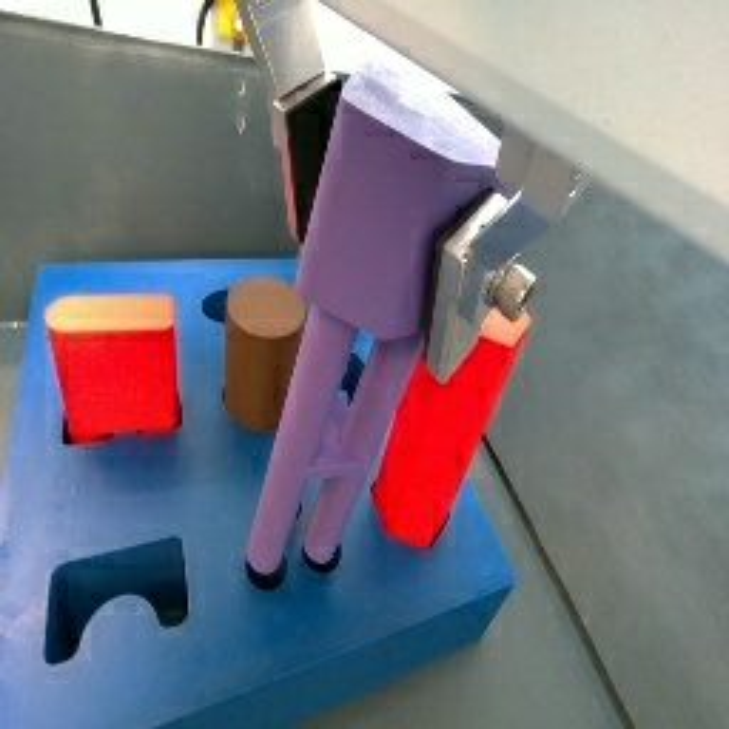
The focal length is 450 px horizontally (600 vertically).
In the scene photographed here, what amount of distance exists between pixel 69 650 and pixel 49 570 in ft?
0.107

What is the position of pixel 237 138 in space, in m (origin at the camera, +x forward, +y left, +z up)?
(0.334, 0.089, 0.128)

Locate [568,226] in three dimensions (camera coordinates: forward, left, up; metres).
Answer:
(0.372, -0.178, 0.087)

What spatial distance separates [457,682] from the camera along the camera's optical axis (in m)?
0.240

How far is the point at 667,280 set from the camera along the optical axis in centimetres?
31.1

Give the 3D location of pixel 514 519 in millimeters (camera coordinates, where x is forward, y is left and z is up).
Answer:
(315, -112, -83)

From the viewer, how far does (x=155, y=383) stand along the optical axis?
0.216 metres

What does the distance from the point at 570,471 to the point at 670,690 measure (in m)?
0.104

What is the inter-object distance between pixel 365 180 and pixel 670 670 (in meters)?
0.262

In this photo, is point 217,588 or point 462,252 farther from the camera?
point 217,588

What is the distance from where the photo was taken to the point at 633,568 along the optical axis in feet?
0.866

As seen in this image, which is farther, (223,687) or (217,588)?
(217,588)

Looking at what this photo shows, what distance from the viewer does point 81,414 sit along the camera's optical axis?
0.211m

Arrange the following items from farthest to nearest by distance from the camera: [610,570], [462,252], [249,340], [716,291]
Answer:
[716,291] > [610,570] > [249,340] > [462,252]

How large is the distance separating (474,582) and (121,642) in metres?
0.158

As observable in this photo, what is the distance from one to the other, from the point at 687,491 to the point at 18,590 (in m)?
0.342

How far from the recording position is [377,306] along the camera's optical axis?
13.5cm

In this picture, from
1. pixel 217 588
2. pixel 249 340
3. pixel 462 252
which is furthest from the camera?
pixel 249 340

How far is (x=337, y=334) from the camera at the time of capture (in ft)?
0.487

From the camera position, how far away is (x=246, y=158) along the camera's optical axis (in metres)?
0.341

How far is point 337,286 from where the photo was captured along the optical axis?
0.444 feet

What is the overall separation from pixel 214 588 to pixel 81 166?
245 mm

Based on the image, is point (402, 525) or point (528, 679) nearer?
point (402, 525)
